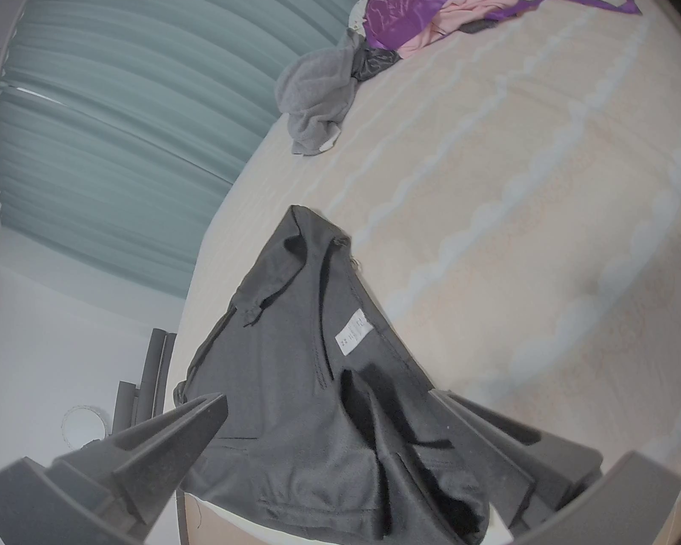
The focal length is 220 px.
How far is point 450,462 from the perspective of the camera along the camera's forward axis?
8.0cm

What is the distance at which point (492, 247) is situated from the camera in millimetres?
115

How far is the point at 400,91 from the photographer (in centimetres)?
24.7

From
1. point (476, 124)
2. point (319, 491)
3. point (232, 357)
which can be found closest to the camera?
point (319, 491)

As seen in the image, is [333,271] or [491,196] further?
[333,271]

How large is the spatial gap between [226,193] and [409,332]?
1.811 metres

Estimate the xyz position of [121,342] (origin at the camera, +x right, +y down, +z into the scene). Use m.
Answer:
(-2.166, 0.669, 1.502)

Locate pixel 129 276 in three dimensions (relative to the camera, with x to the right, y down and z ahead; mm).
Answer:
(-2319, 2, 1795)

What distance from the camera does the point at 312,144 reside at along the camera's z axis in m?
0.323

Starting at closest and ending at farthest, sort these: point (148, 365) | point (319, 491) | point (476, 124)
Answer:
point (319, 491) → point (476, 124) → point (148, 365)

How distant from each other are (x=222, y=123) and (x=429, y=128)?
5.084ft

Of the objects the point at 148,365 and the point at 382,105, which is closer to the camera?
the point at 382,105

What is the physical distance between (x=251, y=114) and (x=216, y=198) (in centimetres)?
69.8

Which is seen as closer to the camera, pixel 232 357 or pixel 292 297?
pixel 292 297

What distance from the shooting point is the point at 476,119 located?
148mm

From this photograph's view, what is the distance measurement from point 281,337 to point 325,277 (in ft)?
0.272

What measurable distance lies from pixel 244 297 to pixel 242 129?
146.2cm

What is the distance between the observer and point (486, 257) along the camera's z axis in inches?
4.56

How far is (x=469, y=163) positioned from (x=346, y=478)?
232mm

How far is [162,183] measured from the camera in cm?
131.3

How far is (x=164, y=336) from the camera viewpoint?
182.0 cm

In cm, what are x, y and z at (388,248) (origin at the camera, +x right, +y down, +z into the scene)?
(3.8, -1.9, 17.3)

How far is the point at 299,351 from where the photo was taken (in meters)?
0.196
